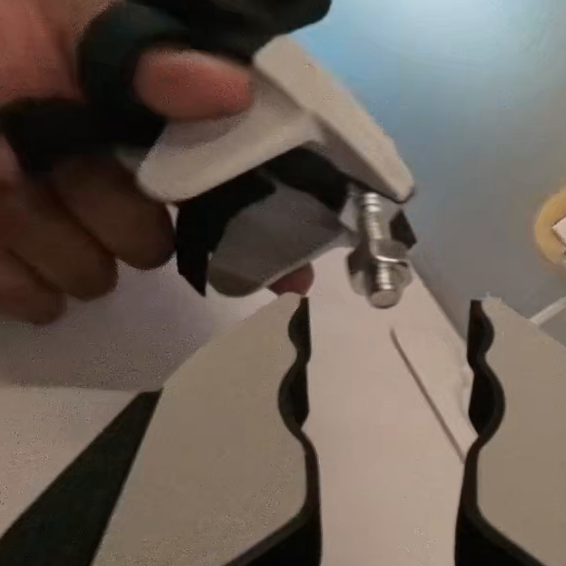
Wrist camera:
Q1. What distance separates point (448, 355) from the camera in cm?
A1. 51.1

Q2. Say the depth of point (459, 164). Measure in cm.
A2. 68.3

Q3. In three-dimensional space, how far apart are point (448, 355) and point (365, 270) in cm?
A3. 40.8

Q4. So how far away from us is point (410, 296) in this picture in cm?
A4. 58.3

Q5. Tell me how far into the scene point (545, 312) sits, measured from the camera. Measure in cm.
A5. 52.9

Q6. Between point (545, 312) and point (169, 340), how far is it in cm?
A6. 42.9

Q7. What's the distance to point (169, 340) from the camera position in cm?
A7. 26.5

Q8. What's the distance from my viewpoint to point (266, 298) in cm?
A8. 35.8

